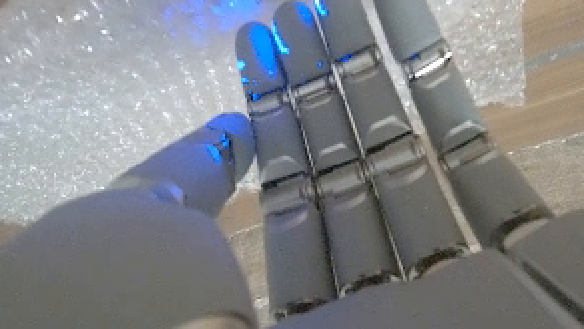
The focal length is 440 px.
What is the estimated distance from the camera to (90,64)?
0.20 meters

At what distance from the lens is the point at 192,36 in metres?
0.19

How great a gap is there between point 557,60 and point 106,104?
28.9 cm

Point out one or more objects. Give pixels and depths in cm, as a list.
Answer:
- bubble wrap (94, 44): 18.7 cm

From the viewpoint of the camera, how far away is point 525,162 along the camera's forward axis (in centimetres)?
54.1

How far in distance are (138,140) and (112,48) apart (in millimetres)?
82

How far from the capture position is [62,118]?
0.23 m

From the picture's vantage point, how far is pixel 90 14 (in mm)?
173

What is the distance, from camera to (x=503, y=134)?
453mm

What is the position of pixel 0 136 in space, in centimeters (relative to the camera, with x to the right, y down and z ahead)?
(-15.0, -1.3, 24.2)

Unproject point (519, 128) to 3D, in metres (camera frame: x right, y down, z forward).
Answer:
(0.236, -0.034, 0.444)

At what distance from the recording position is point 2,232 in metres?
0.44

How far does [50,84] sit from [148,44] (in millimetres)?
52

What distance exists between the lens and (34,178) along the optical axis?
0.29 meters
